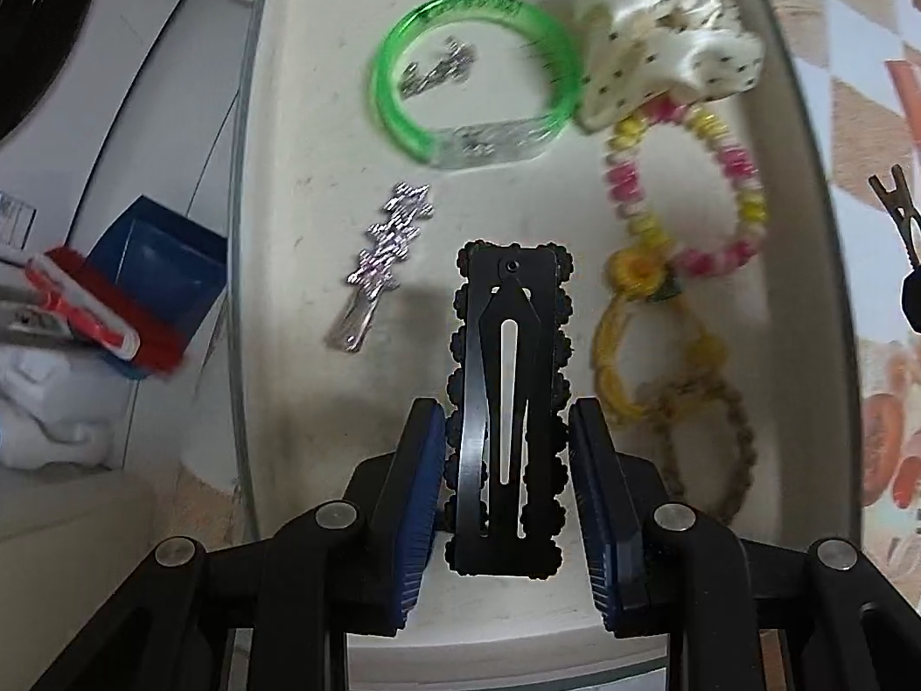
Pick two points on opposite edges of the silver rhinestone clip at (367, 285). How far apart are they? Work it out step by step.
True span ~ 6.4 cm
Edge pixels: (336, 347), (417, 187)
Span in pixels = sqrt((417 - 336)**2 + (347 - 187)**2) = 179 px
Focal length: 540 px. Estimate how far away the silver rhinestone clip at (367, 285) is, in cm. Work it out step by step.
Distance = focal length * true span / span in pixels = 540 * 6.4 / 179 = 19.3 cm
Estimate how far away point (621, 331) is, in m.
0.189
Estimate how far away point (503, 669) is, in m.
0.151
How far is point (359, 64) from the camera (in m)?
0.201
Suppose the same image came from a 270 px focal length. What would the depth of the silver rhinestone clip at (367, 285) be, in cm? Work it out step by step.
Distance = focal length * true span / span in pixels = 270 * 6.4 / 179 = 9.7 cm
